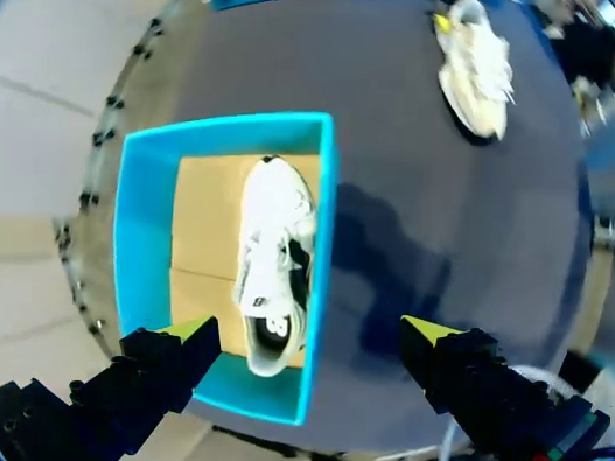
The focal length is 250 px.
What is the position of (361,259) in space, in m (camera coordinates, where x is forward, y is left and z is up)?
(0.370, -0.082, -0.045)

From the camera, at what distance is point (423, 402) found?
35.4cm

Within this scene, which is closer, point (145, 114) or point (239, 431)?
point (239, 431)

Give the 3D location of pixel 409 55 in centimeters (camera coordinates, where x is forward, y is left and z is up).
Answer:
(34.8, -19.0, 32.7)

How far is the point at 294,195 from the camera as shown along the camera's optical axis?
303 millimetres

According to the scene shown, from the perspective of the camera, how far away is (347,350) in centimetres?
37.4

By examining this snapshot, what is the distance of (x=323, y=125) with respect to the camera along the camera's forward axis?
9.21 inches

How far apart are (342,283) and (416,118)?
296mm

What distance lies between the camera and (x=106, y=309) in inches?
55.33

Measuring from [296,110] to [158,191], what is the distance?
10.80 inches

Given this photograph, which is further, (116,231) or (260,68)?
(260,68)

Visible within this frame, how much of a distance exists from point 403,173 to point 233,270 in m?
0.314

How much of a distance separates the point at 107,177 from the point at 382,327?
6.478 feet

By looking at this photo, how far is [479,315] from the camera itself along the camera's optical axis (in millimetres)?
340

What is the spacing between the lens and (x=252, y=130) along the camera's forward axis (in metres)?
0.275

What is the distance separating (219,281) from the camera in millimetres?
398

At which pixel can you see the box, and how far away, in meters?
[142,234], 0.337 meters

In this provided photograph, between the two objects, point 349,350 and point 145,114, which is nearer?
point 349,350
